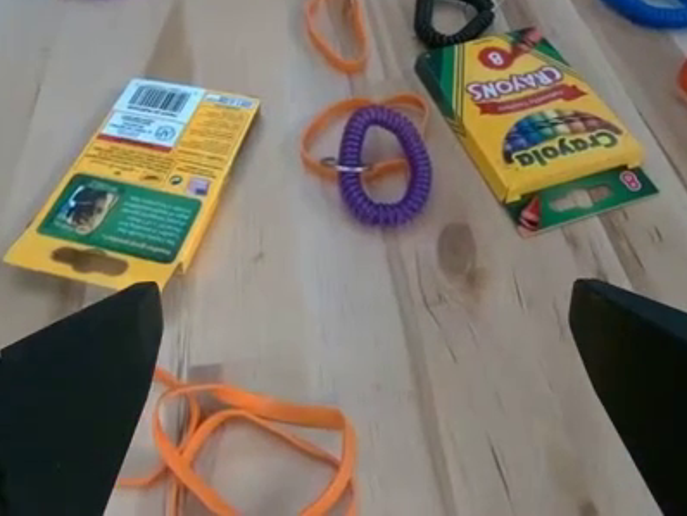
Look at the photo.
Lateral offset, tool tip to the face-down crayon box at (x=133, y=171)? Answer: Left: 9.7 cm.
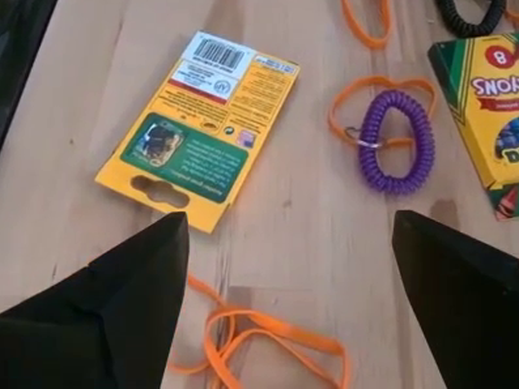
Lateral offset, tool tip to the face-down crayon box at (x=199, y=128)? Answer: Left: 4.5 cm.
